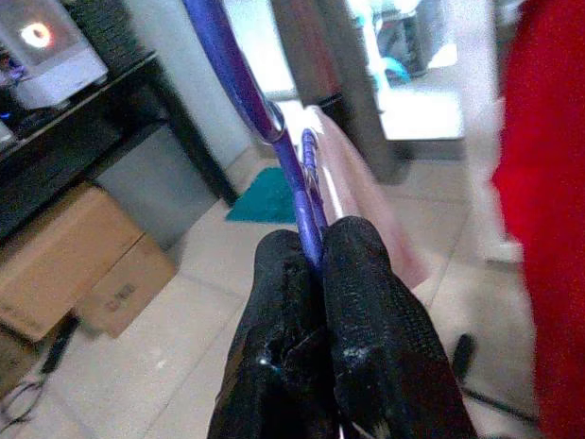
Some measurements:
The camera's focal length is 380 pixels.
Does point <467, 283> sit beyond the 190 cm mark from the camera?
no
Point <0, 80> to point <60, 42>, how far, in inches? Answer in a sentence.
Going straight from point <0, 80> to point <60, 42> covers 10.8 in.
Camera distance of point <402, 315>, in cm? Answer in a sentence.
Relative to the camera, point <402, 315> sits at a depth of 6.3 cm.
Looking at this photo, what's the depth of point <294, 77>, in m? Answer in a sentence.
From the lens, point <294, 77> is about 1.118 m away.
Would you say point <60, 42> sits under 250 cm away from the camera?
yes
